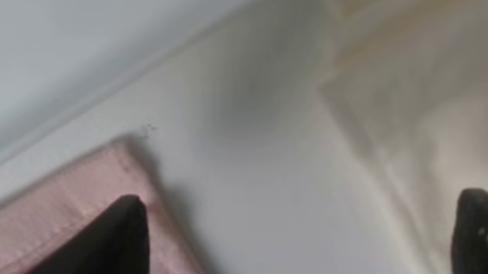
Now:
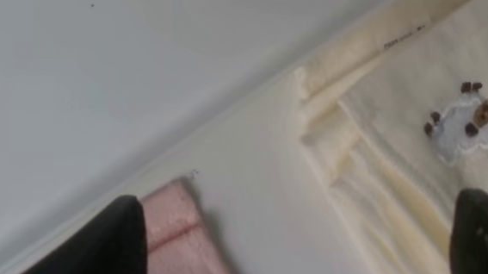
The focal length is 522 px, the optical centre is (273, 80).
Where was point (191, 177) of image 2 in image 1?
[144, 136]
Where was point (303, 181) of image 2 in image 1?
[327, 151]
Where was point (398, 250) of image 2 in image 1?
hidden
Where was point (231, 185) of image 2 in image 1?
[208, 151]
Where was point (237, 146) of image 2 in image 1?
[219, 91]
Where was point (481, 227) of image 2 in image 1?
on the gripper
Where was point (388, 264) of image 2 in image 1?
hidden
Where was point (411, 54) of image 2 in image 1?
out of view
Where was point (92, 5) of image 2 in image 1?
out of view
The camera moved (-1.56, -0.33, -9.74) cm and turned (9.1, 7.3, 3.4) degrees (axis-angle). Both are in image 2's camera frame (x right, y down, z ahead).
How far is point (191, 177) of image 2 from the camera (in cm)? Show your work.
In image 1: (144, 136)
Lens distortion: small
With the camera's turn undone = (144, 136) rotated by (-9.1, -7.3, -3.4) degrees = (72, 237)
Disparity in x = 72 - 191 = -119 px
Pixels from centre = 72 - 273 = -201 px
Depth = (focal length · move right - pixels from centre · move ahead) / disparity = (522 · (-1.56) - (-201) · (-9.74)) / (-119) = (-814.32 - 1957.74) / (-119) = -2772.06 / (-119) = 23.3 cm
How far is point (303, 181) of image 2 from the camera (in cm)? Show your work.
In image 1: (327, 151)
Lens distortion: small
With the camera's turn undone = (327, 151) rotated by (-9.1, -7.3, -3.4) degrees = (268, 236)
Disparity in y = 236 - 181 = 55 px
Pixels from centre = 236 - 80 = 156 px
Depth = (focal length · move down - pixels from centre · move ahead) / disparity = (522 · (-0.33) - 156 · (-9.74)) / 55 = (-172.26 - (-1519.44)) / 55 = 1347.18 / 55 = 24.5 cm
